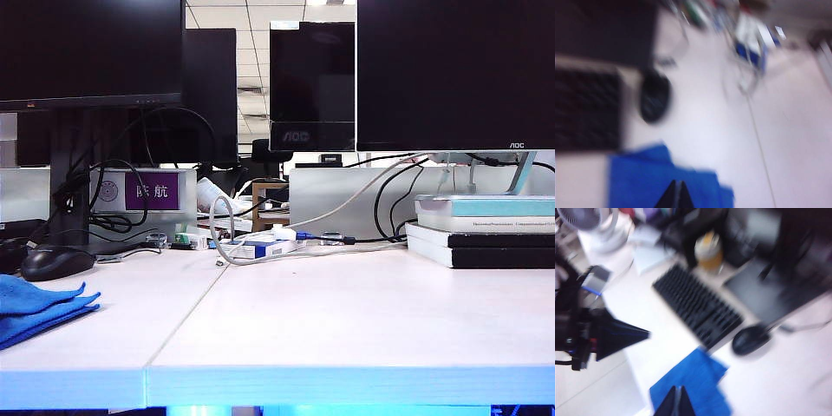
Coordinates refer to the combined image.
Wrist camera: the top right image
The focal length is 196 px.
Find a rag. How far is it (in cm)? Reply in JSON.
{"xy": [641, 177], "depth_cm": 28.7}
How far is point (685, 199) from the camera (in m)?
0.08
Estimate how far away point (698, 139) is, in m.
0.38
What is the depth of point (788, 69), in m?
0.57
